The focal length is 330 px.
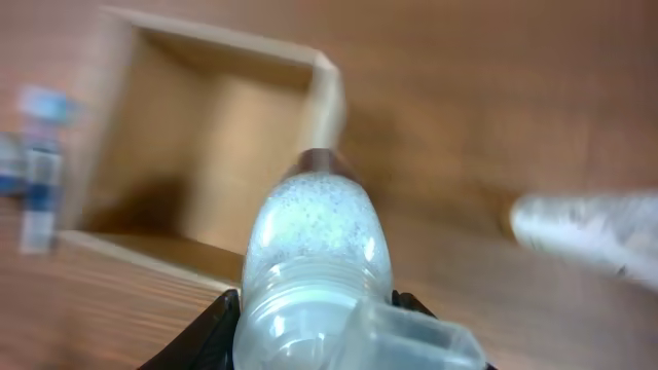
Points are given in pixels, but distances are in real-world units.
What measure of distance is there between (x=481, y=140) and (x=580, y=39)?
0.143 metres

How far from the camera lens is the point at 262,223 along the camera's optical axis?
11.0cm

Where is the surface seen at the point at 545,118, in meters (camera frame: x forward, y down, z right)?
(0.335, -0.066, 0.222)

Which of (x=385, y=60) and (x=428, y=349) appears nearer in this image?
(x=428, y=349)

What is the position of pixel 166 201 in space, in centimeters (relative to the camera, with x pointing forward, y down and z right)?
(36.2, 2.0, -17.4)

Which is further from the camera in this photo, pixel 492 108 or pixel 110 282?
pixel 110 282

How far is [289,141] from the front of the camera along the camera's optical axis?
1.195 ft

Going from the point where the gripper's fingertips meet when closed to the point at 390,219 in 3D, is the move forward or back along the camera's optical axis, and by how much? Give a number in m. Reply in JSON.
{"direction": "forward", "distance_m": 0.251}

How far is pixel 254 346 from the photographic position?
0.082 m

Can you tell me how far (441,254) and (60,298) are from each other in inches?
17.00

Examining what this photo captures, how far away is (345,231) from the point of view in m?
0.103

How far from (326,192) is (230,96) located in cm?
30.5

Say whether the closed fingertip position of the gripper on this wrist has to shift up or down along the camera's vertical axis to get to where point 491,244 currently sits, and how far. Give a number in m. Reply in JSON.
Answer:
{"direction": "down", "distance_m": 0.025}

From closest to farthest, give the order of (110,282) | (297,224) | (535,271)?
(297,224), (535,271), (110,282)

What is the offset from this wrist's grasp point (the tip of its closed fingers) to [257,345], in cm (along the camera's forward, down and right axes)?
(-1.2, 0.5, -1.7)

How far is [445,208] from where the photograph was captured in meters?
0.339

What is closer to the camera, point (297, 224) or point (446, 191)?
point (297, 224)

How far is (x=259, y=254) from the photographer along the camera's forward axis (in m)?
0.103

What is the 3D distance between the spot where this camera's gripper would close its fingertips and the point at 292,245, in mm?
20

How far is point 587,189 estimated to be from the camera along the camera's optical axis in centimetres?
32.4

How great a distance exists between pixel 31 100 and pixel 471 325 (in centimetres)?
57.1

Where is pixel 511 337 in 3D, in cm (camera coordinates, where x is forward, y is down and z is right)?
(32.2, 15.0, 18.0)

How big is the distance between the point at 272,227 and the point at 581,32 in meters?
0.399

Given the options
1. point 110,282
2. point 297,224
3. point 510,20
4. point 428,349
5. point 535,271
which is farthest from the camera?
point 110,282

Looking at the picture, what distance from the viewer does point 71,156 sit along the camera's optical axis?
1.301 ft

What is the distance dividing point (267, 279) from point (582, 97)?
1.250 feet

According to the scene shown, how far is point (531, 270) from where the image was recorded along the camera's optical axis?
0.324 meters
